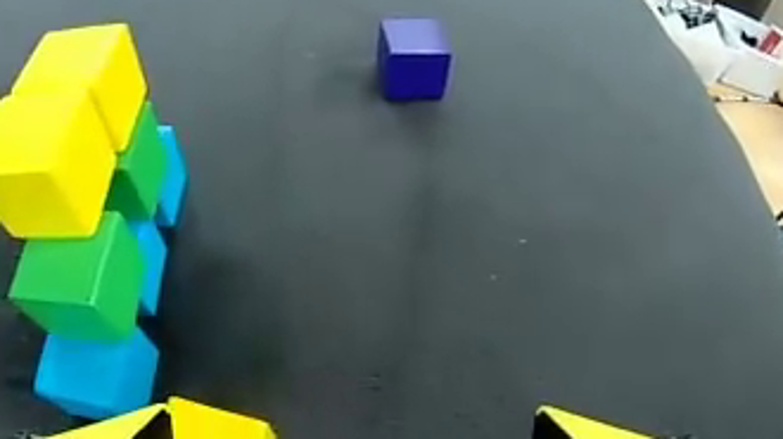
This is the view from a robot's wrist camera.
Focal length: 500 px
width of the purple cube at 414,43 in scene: 3.5 cm
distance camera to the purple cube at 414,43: 22.5 cm
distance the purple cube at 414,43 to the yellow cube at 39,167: 17.7 cm
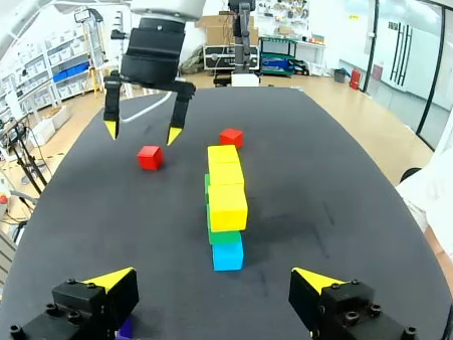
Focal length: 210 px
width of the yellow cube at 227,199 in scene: 2.9 cm
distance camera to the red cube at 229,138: 35.6 cm
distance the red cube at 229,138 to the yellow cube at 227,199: 20.9 cm
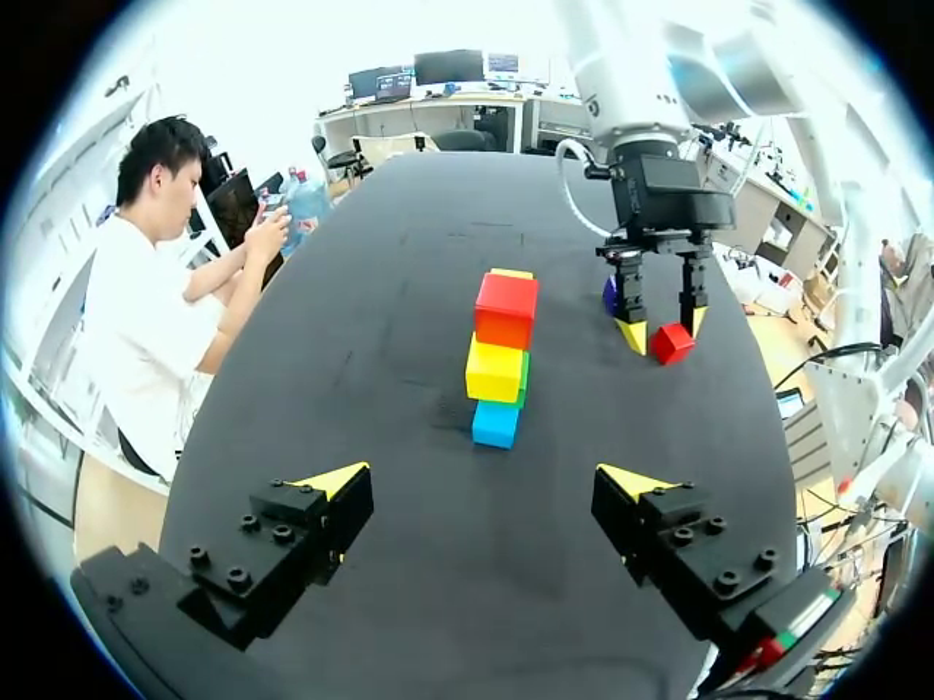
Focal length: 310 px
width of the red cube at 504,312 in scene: 3.0 cm
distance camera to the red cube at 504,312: 15.6 cm
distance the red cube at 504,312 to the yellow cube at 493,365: 3.1 cm
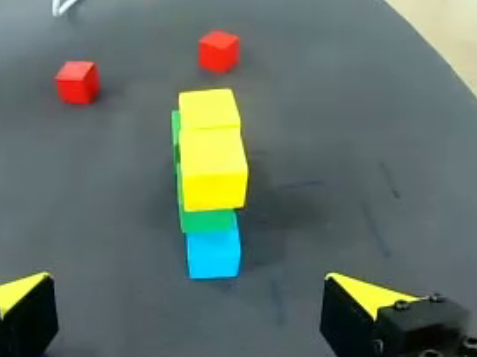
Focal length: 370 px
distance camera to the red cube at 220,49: 35.3 cm
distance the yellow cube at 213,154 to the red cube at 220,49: 20.6 cm
